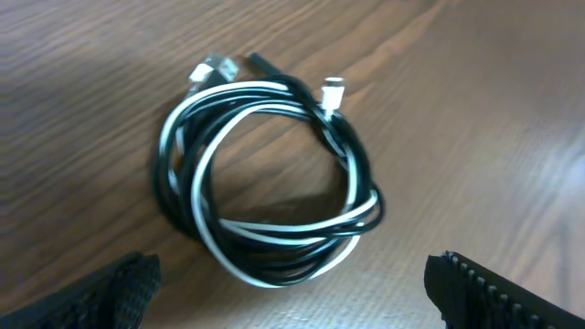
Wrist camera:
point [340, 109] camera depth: 21.9 centimeters
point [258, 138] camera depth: 19.7 centimeters
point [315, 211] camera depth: 18.8 centimeters
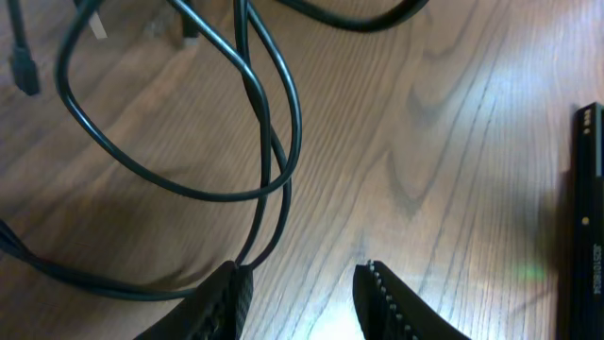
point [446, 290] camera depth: 24.5 centimeters
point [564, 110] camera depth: 36.1 centimeters
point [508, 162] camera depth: 30.8 centimeters
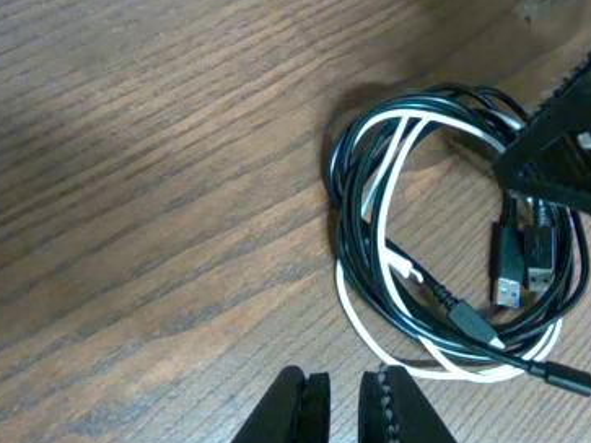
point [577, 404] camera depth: 24.8 centimeters
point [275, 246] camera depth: 23.3 centimeters
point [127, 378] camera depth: 20.7 centimeters
